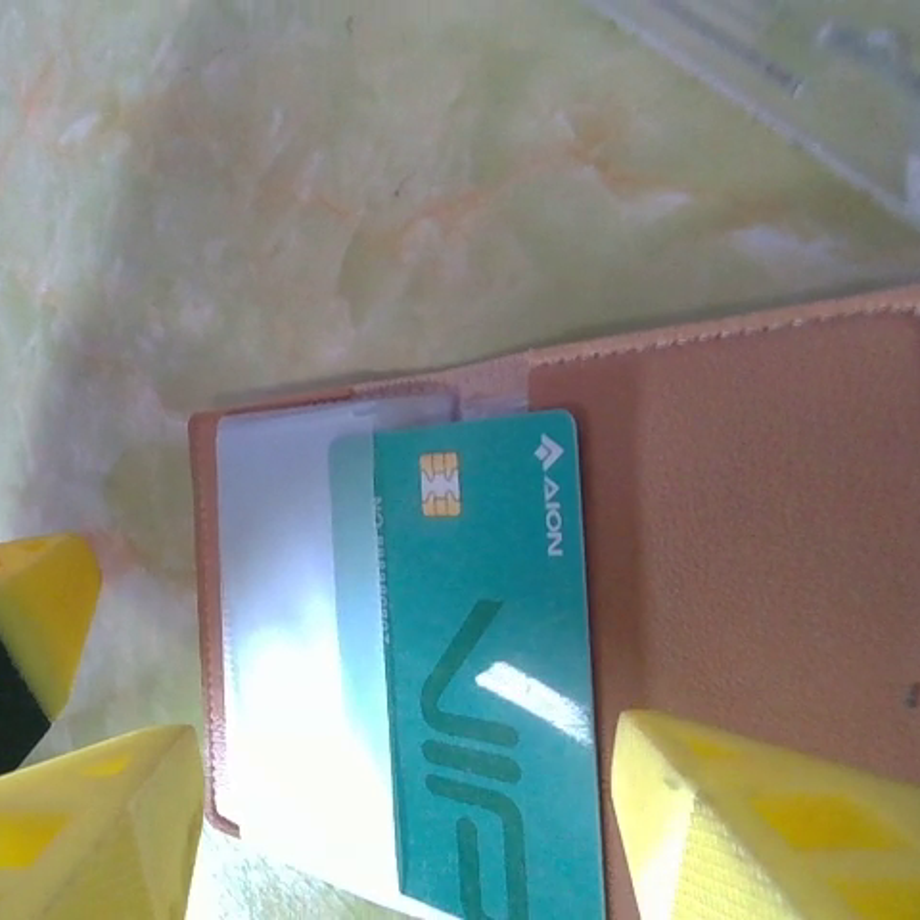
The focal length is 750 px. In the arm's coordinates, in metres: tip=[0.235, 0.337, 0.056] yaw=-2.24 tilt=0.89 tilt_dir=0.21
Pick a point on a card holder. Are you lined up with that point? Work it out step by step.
Card holder: pixel (784, 487)
Where the gripper would land if lowered straight down: (561, 700)
Error right in the image ≈ 0.034 m
Error up in the image ≈ 0.033 m
Image right, in the arm's axes = (cos(yaw), sin(yaw)) = (cos(-2.24), sin(-2.24)) = (-0.620, -0.784)
Image up, in the arm's axes = (-sin(yaw), cos(yaw)) = (0.784, -0.620)
Move = error right × image right + error up × image up = 0.034 × (-0.620, -0.784) + 0.033 × (0.784, -0.620) = (0.005, -0.047) m
New position = tip + move = (0.235, 0.337) + (0.005, -0.047) = (0.240, 0.290) m
Distance to move = √(0.005² + (-0.047)²) = 0.047 m
Lined up (within 0.02 m)? 0.047 ≥ 0.02, so no
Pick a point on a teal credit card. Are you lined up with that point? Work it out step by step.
Teal credit card: pixel (491, 717)
Where the gripper would land if lowered straight down: (561, 700)
Error right in the image ≈ -0.013 m
Error up in the image ≈ -0.004 m
Image right, in the arm's axes = (cos(yaw), sin(yaw)) = (cos(-2.24), sin(-2.24)) = (-0.620, -0.784)
Image up, in the arm's axes = (-sin(yaw), cos(yaw)) = (0.784, -0.620)
Move = error right × image right + error up × image up = -0.013 × (-0.620, -0.784) + (-0.004) × (0.784, -0.620) = (0.005, 0.013) m
New position = tip + move = (0.235, 0.337) + (0.005, 0.013) = (0.240, 0.350) m
Distance to move = √(0.005² + 0.013²) = 0.014 m
Lined up (within 0.02 m)? 0.014 < 0.02, so yes
